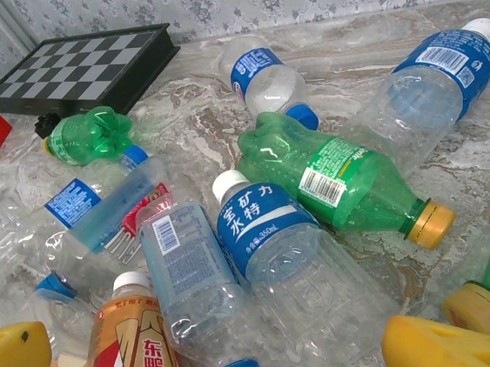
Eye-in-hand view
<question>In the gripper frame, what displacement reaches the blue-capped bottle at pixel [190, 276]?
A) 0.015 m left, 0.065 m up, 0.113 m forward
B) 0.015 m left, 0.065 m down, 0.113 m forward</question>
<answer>B) 0.015 m left, 0.065 m down, 0.113 m forward</answer>
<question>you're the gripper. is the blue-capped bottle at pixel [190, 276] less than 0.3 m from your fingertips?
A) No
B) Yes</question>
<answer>B) Yes</answer>
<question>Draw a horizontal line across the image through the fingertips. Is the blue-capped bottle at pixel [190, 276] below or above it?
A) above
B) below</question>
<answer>A) above</answer>
